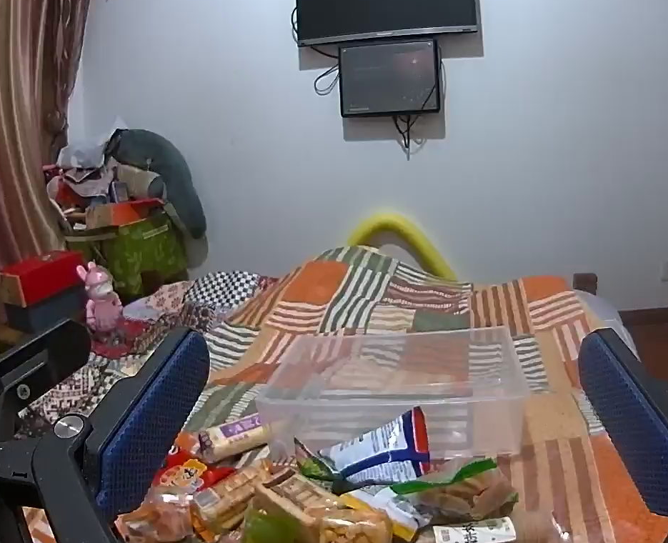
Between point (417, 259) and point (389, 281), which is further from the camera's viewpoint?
point (417, 259)

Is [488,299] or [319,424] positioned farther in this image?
[488,299]

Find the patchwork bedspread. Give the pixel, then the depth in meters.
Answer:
(547, 487), 0.323 meters

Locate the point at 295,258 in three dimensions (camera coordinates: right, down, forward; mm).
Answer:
(-170, -56, 1940)

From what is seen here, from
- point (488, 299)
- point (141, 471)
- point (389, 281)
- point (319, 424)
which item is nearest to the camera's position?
point (141, 471)

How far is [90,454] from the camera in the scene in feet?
0.24

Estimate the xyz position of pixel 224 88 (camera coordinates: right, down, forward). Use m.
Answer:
(-0.500, -0.786, 1.786)

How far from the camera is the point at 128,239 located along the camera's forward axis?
1.66 metres

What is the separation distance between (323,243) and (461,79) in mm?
879

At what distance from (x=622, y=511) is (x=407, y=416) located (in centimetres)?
21.1

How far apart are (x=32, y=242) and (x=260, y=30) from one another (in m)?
1.38

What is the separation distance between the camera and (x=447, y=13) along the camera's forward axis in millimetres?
1376

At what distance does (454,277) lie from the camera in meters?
1.76

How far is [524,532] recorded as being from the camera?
0.26 meters

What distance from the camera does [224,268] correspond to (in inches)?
80.52

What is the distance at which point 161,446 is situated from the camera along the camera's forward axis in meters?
0.09

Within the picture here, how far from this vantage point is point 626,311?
160.8 cm

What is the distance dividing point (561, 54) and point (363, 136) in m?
0.85
